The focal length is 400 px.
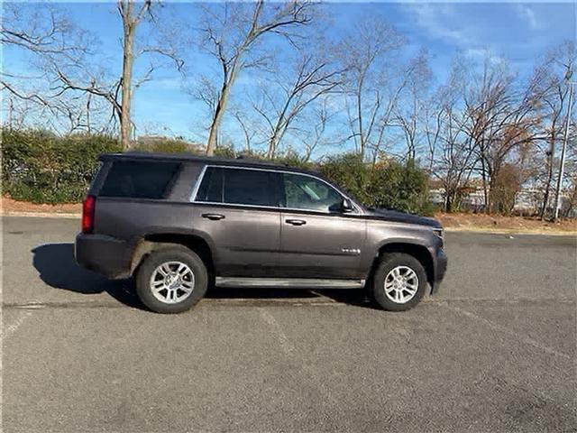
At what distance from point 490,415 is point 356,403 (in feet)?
3.35

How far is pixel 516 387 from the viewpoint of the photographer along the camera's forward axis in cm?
351

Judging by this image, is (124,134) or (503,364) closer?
(503,364)

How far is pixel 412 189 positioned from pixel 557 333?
11631mm

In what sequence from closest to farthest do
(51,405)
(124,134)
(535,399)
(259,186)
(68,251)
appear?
(51,405), (535,399), (259,186), (68,251), (124,134)

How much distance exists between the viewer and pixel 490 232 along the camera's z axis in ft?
50.2

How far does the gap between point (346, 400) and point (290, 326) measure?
153cm

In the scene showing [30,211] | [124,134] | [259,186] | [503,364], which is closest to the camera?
[503,364]

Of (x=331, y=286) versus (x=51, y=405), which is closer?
(x=51, y=405)

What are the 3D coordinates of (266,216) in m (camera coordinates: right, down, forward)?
(-0.27, -0.01, 4.96)

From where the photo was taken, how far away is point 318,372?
3.57 meters

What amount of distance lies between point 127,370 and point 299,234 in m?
2.47

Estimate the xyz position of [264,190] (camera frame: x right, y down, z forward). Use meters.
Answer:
(-0.31, -0.33, 5.11)

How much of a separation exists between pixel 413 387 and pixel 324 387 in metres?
0.78

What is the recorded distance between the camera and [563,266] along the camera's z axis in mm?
9336

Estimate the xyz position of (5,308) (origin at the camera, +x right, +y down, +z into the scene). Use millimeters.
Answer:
(-3286, 1064, 4633)

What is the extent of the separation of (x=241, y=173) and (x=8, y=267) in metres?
4.26

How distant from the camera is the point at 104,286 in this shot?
18.5ft

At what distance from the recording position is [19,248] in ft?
25.4

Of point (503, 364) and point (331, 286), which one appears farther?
point (331, 286)

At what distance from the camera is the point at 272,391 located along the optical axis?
322 centimetres

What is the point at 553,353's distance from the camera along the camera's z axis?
430cm

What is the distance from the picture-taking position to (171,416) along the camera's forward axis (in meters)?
2.80
